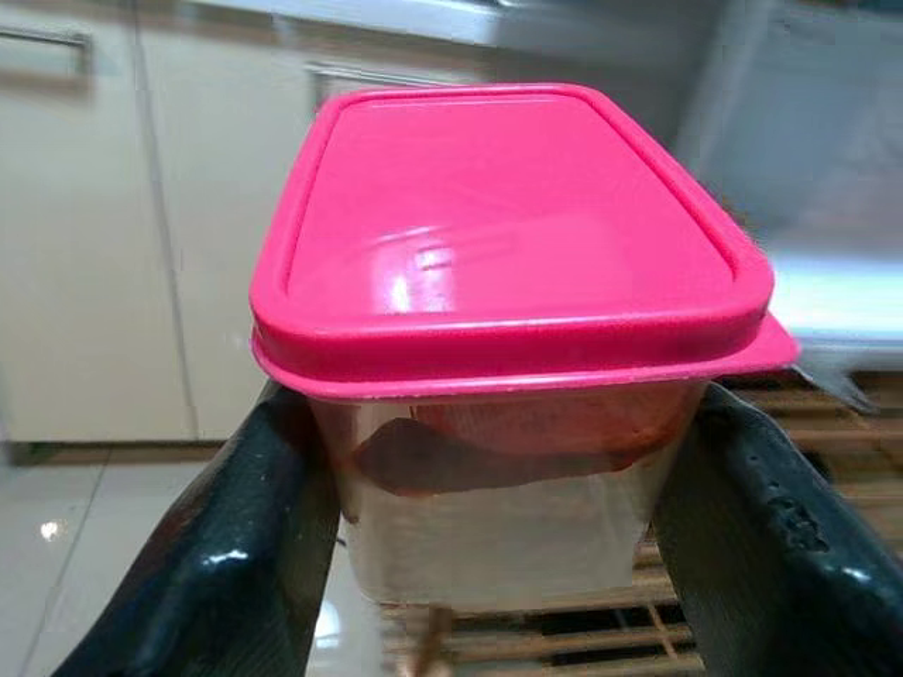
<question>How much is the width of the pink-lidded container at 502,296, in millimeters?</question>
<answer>61 mm</answer>
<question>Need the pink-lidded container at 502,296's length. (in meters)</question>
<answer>0.103 m</answer>
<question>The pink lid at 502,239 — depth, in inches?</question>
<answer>3.0 in</answer>
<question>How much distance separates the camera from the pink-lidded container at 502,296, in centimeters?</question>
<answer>6.4 cm</answer>
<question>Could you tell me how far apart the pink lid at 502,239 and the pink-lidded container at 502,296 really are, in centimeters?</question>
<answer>1.5 cm</answer>
